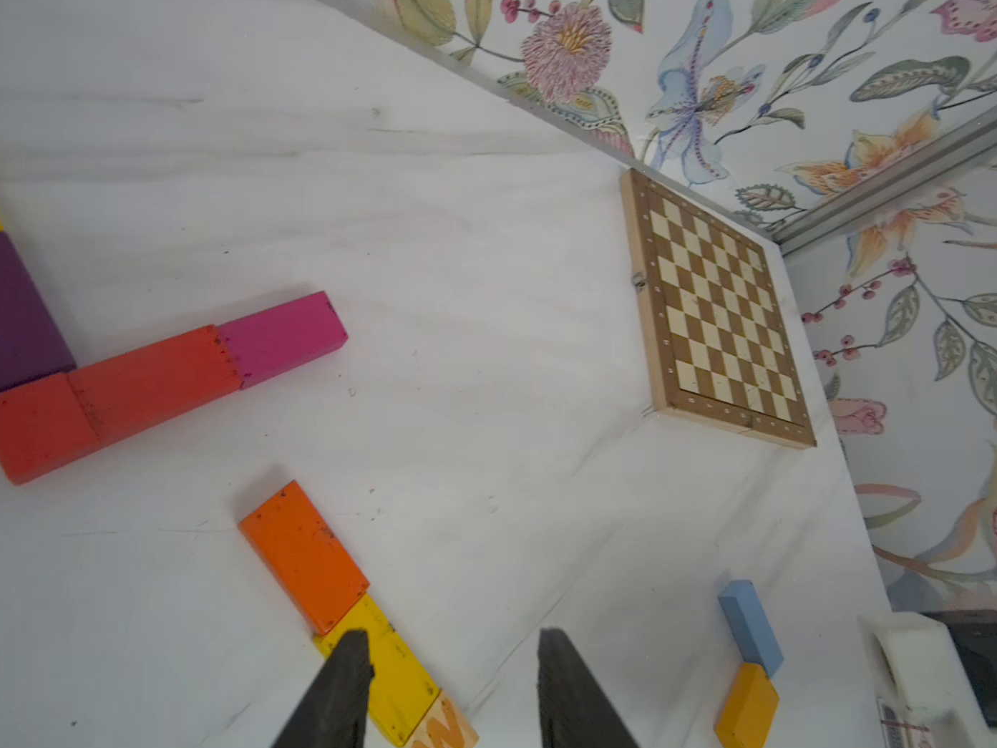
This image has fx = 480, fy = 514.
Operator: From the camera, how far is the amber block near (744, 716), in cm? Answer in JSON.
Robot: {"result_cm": 33.5}
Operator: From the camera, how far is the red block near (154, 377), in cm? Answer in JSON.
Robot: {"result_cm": 20.7}
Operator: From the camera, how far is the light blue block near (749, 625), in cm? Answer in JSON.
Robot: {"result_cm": 36.5}
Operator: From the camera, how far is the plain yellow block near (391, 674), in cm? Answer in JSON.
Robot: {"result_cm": 22.1}
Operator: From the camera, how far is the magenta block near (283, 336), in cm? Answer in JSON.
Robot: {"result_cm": 24.3}
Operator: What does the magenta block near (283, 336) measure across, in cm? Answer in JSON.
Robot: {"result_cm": 3.1}
